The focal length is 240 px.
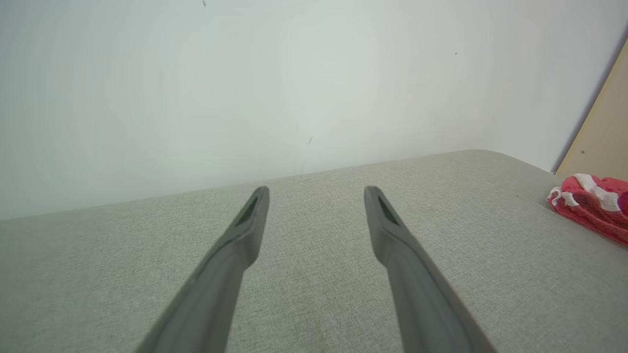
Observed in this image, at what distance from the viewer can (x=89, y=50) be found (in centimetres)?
32.7

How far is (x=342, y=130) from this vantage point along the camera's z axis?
0.536 m

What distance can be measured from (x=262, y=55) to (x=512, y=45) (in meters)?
0.663

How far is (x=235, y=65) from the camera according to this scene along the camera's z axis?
1.331 feet

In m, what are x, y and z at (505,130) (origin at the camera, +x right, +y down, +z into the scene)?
(0.614, -0.125, 0.738)

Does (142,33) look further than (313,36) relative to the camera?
No

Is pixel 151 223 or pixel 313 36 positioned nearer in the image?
pixel 151 223

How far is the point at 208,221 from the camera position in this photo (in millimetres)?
256

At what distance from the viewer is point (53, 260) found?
0.650 feet

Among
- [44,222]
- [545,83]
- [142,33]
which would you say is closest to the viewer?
[44,222]

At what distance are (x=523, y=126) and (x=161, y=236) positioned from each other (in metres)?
1.021

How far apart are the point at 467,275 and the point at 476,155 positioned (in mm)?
405

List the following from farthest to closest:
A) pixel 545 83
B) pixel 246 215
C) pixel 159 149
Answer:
pixel 545 83
pixel 159 149
pixel 246 215

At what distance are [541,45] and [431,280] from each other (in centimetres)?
93.6

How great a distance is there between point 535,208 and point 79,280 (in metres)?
0.506

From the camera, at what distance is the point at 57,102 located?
1.101ft

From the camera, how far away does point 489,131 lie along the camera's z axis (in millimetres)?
713

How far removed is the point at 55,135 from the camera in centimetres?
35.0

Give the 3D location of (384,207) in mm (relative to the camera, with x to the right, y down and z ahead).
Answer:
(28, 14, 92)

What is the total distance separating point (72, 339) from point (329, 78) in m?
0.483

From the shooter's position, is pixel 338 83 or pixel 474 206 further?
pixel 338 83

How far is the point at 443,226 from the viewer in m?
0.264

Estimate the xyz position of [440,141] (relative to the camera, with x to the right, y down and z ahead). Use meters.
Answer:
(0.358, -0.079, 0.659)
